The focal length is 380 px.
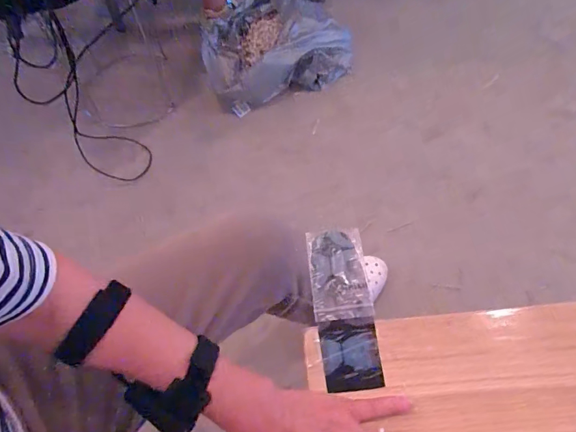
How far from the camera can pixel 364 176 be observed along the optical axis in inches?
44.75

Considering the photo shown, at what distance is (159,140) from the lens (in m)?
1.283

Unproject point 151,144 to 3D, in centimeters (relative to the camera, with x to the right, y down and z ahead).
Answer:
(-45.3, -24.2, 128.2)

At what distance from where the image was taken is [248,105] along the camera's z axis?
49.98 inches

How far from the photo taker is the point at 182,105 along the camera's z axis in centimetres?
127.4

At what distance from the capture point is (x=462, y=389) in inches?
15.31

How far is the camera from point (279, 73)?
1.225 meters

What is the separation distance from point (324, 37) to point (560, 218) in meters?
0.904

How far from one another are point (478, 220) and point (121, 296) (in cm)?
94.9

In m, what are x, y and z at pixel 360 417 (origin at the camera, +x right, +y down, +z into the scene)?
(0.070, 0.192, 0.365)

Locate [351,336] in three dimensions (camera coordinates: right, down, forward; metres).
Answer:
(0.070, 0.130, 0.413)

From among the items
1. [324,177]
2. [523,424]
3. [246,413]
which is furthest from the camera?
[324,177]

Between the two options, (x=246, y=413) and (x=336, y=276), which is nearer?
(x=246, y=413)

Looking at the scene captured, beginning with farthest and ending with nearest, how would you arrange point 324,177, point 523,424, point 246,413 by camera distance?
point 324,177, point 523,424, point 246,413

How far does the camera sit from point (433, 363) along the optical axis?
1.320 ft

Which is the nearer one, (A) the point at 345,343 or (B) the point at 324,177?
(A) the point at 345,343

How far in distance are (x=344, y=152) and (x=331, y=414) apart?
0.928m

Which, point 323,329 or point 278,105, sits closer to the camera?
point 323,329

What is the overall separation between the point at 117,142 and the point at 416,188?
0.899m

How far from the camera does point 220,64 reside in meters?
1.286

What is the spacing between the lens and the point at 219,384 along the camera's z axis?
335mm

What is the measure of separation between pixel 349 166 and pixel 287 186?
0.208 m

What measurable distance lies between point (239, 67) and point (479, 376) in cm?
122.9
